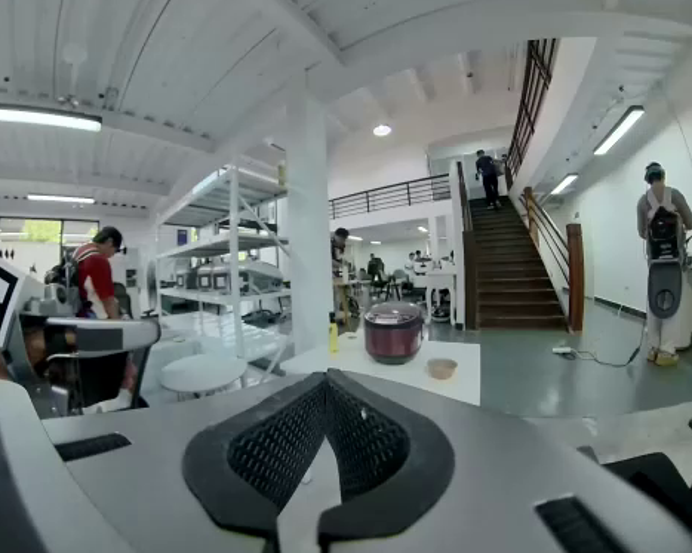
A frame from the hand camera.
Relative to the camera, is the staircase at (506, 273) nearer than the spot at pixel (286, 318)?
yep
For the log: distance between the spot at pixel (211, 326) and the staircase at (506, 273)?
427 cm
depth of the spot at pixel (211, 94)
149 cm
